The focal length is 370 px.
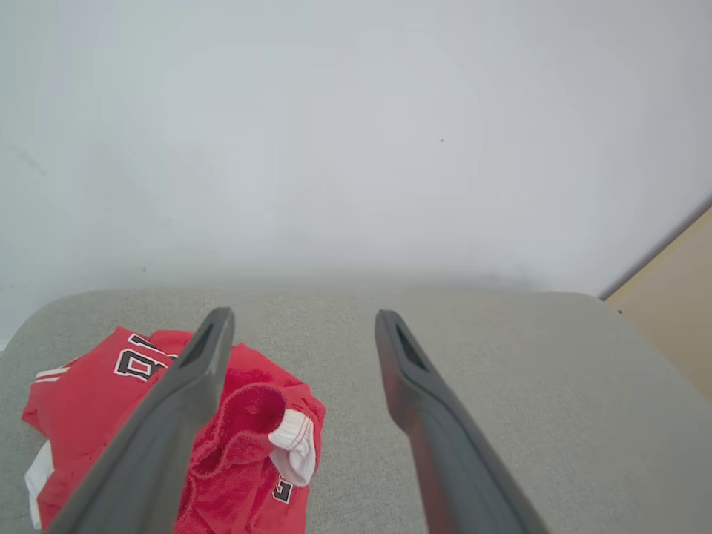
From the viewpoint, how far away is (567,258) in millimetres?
758

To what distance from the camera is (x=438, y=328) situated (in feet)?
1.688

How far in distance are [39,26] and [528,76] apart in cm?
53.0

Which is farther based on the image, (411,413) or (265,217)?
(265,217)

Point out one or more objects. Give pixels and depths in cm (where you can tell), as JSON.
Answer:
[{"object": "clothing", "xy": [99, 414]}, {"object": "seat", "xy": [504, 386], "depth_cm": 47.9}]

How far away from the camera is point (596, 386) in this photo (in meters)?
0.544

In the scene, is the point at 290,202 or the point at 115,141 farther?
the point at 290,202

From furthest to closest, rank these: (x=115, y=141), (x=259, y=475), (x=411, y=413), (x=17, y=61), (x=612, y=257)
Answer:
(x=612, y=257) > (x=115, y=141) > (x=17, y=61) > (x=259, y=475) > (x=411, y=413)

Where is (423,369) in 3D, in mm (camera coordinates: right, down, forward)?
(16, 25, 88)

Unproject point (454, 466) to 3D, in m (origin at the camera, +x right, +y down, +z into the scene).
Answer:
(0.017, 0.036, 0.064)

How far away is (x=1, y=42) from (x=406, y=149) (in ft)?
1.465

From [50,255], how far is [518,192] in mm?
698

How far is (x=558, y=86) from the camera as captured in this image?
503 mm

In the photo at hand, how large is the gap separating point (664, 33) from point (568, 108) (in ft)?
0.432

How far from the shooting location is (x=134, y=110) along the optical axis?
1.226ft

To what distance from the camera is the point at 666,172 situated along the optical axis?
2.179 feet

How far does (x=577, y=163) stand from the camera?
1.960ft

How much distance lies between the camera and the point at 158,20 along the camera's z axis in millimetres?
334
